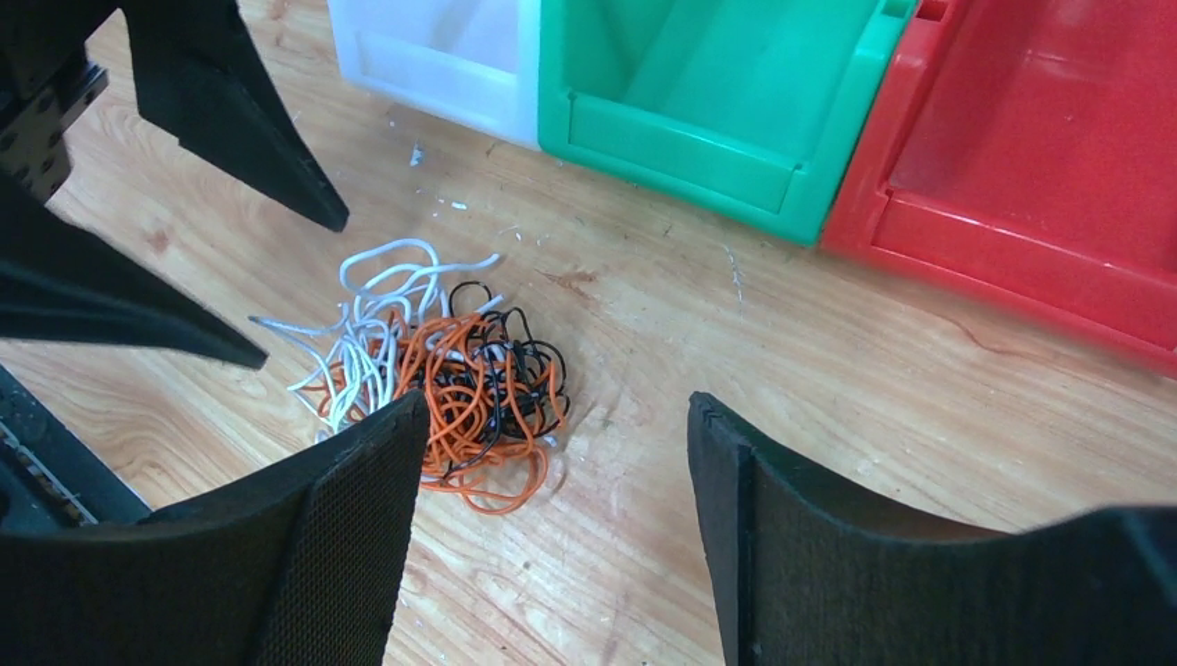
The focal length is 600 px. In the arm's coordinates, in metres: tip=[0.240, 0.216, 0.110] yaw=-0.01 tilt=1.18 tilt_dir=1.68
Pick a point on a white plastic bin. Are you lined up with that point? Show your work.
White plastic bin: pixel (426, 63)
Spot straight below the gripper: (636, 447)
Gap right in the image ≈ -0.082 m
Gap up in the image ≈ 0.167 m
Image right, in the arm's axes = (cos(yaw), sin(yaw)) = (cos(-0.01), sin(-0.01)) = (1.000, -0.010)
Image up, in the arm's axes = (-sin(yaw), cos(yaw)) = (0.010, 1.000)
Move = gap right * image right + gap up * image up = -0.082 * (1.000, -0.010) + 0.167 * (0.010, 1.000) = (-0.080, 0.168) m
New position = tip + move = (0.240, 0.216) + (-0.080, 0.168) = (0.160, 0.384) m
Length of the move = sqrt((-0.080)^2 + 0.168^2) = 0.186 m
Lined up (within 0.02 m)? 0.186 >= 0.02, so no
